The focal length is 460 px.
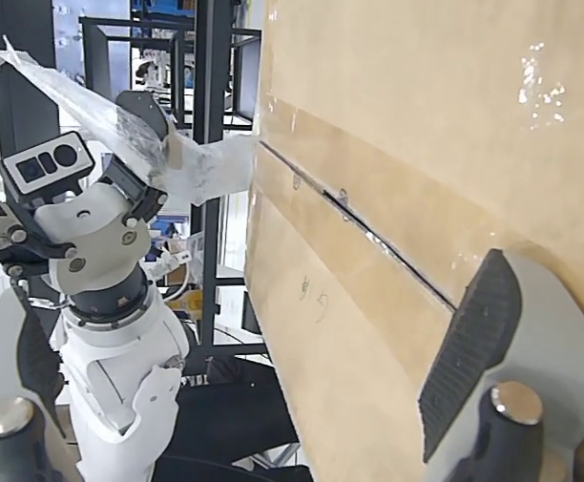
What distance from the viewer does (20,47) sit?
0.696m

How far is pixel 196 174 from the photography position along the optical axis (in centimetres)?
31.9

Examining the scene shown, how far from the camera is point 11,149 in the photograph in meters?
0.678

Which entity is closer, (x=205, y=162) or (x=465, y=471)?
(x=465, y=471)

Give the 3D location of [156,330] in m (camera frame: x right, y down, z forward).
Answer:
(-0.109, 0.073, 0.373)

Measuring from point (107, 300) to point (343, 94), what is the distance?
23.3 centimetres

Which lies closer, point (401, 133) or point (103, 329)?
point (401, 133)

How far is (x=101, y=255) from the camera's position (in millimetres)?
298

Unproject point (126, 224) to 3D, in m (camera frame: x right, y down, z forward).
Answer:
(-0.107, -0.010, 0.294)

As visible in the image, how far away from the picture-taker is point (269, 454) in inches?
41.60

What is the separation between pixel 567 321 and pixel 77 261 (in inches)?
11.13

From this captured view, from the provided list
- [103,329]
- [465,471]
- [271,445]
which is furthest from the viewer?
[271,445]

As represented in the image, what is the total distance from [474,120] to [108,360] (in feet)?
1.108

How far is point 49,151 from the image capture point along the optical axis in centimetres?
34.2

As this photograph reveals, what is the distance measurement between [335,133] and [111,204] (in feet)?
0.547

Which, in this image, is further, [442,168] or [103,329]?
[103,329]

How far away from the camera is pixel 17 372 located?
86mm

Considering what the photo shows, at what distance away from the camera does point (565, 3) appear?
0.283ft

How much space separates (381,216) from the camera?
0.164 metres

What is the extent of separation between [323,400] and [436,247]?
0.385 feet

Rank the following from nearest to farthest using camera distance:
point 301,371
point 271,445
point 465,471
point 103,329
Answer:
point 465,471
point 301,371
point 103,329
point 271,445

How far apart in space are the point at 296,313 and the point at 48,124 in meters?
0.782

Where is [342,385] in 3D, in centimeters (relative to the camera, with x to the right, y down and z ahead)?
(2.1, 6.3, 20.2)
